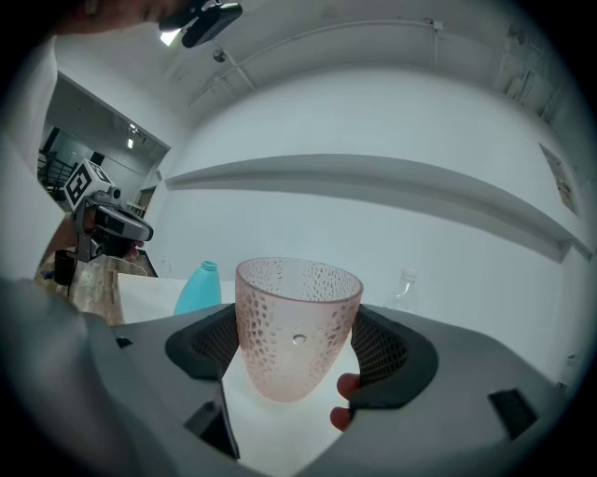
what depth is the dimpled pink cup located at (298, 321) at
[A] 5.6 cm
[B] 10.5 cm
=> [A] 5.6 cm
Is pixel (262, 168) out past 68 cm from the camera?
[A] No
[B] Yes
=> [B] Yes
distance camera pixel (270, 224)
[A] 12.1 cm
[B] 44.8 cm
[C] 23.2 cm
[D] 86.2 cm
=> [D] 86.2 cm
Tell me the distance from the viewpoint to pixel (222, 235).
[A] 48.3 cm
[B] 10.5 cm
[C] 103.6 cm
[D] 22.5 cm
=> [C] 103.6 cm
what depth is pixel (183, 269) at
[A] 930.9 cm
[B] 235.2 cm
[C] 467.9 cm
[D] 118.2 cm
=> [D] 118.2 cm
